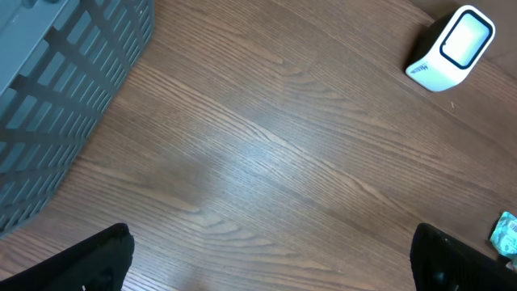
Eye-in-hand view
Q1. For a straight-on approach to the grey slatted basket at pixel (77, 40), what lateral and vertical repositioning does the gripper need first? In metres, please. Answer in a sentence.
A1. The lateral and vertical move bringing the gripper in line with the grey slatted basket at pixel (77, 40) is 0.136 m to the left and 0.058 m up.

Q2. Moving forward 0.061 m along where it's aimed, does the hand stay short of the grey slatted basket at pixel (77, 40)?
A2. yes

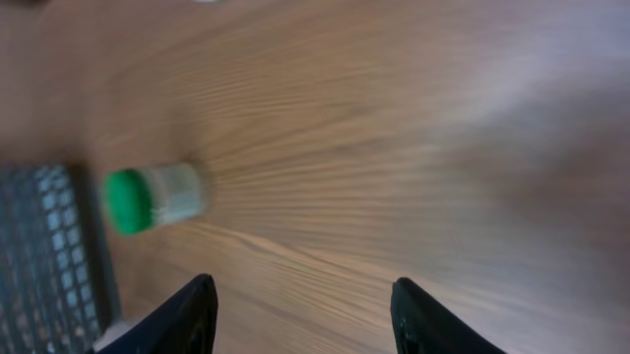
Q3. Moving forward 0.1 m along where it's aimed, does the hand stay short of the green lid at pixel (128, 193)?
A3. yes

